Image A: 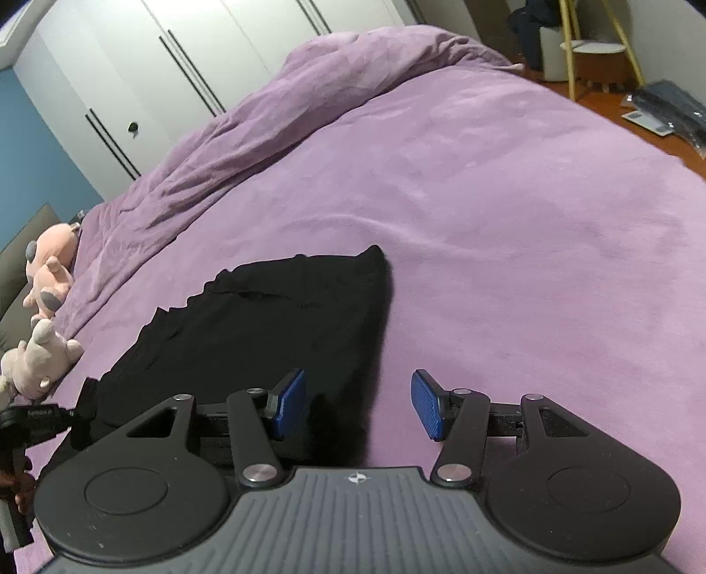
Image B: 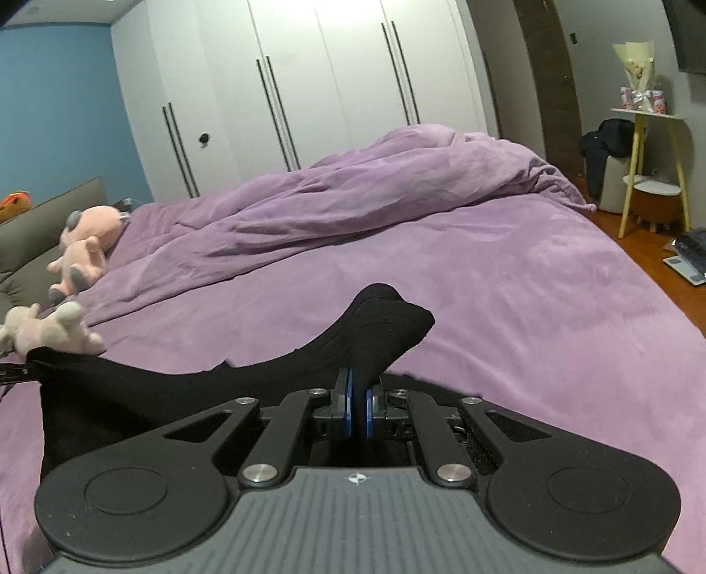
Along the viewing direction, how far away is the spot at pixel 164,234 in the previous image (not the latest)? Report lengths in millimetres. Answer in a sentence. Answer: Its depth is about 705 millimetres.
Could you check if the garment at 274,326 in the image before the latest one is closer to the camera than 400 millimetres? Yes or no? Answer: yes
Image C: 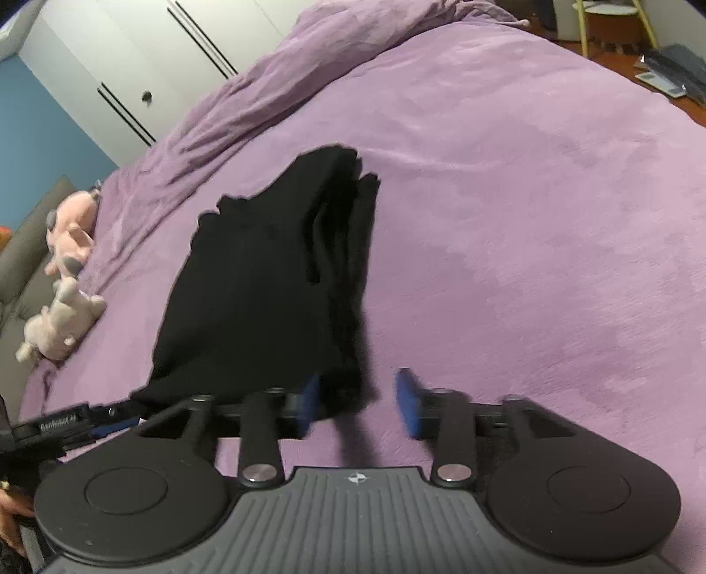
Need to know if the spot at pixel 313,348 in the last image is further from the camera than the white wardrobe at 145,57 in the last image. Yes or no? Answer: no
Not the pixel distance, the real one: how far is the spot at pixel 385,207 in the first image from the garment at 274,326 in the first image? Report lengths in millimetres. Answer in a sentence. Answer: It comes to 146 millimetres.
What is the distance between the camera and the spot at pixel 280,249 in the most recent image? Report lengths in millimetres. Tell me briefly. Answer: 212 millimetres from the camera.
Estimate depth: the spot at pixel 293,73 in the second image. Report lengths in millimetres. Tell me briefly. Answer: About 1649 millimetres.
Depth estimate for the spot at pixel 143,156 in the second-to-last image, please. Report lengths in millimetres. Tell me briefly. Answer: Roughly 1968 millimetres from the viewpoint.
